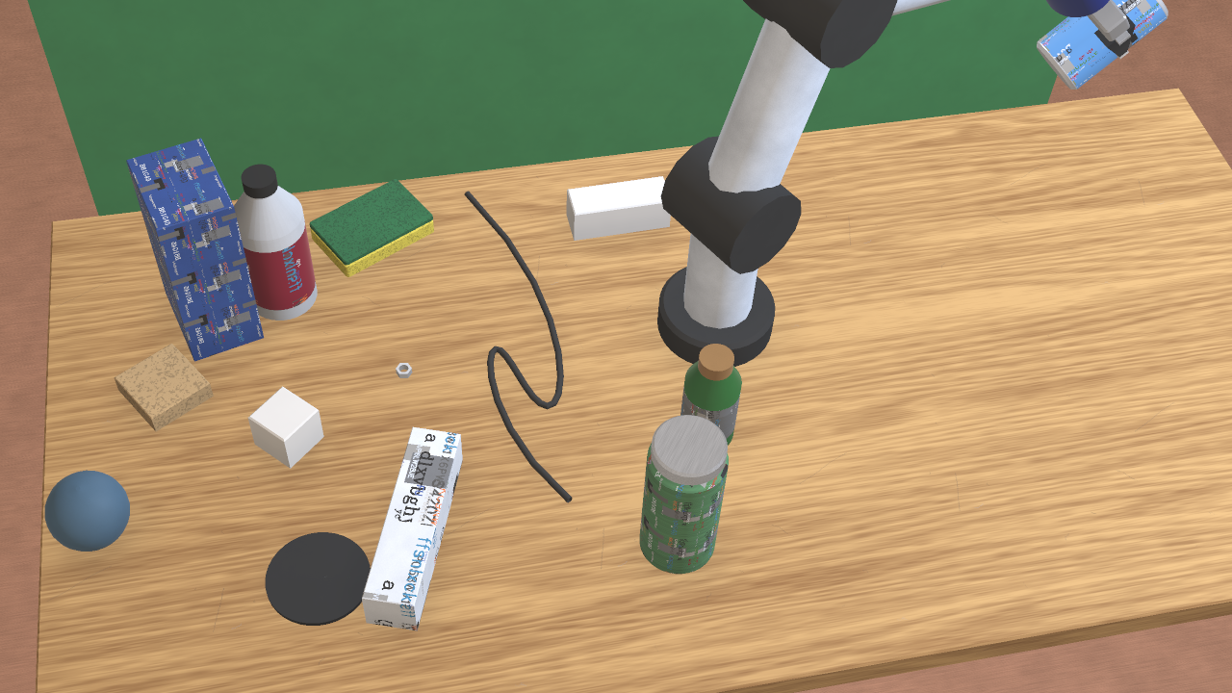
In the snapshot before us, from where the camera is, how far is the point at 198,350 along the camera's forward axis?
1.38 meters

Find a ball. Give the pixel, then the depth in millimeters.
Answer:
(87, 511), 1212 millimeters

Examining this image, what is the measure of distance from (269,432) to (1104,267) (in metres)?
0.83

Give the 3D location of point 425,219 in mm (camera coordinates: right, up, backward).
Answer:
(-187, 124, -1478)

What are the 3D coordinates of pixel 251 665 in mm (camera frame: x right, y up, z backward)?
(-290, -254, -1198)

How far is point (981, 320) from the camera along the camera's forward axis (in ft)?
4.77

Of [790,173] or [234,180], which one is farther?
[234,180]

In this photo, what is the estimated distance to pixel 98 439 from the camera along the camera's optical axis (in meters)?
1.33

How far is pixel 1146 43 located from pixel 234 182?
2.07m

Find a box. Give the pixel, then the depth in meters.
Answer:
[413, 529], 1.234 meters

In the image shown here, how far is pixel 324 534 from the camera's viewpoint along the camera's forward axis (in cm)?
127.2

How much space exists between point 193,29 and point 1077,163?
3.167 feet

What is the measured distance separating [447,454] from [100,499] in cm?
28.2

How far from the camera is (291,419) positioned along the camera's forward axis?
4.259ft

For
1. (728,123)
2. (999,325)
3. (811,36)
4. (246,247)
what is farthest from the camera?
(999,325)

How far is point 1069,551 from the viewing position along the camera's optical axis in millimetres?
1294

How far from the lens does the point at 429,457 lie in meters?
1.28

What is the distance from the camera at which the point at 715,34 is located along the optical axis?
1807 millimetres

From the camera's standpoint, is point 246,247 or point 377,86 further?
point 377,86
